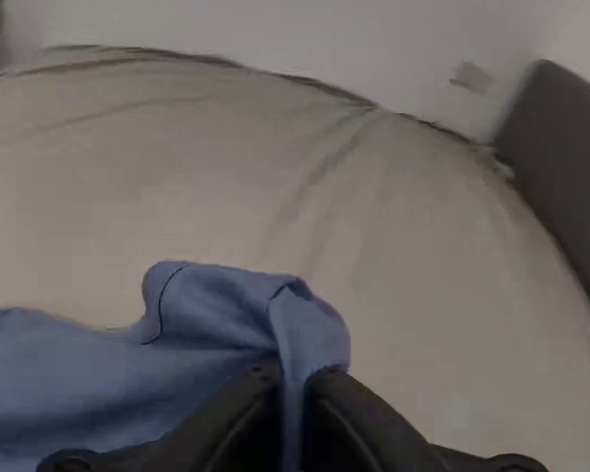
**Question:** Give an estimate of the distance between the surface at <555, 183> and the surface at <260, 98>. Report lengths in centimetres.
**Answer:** Roughly 103.9 centimetres.

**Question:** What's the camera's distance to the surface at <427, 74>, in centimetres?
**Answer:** The camera is 100.1 centimetres from the surface at <427, 74>.

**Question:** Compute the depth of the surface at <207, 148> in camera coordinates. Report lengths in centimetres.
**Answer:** Its depth is about 59.2 centimetres.

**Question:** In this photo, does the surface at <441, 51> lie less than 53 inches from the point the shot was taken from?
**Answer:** yep

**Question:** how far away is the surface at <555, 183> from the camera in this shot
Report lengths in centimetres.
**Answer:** 80.6 centimetres from the camera.

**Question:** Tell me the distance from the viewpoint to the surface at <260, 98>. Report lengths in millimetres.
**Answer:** Around 844 millimetres.

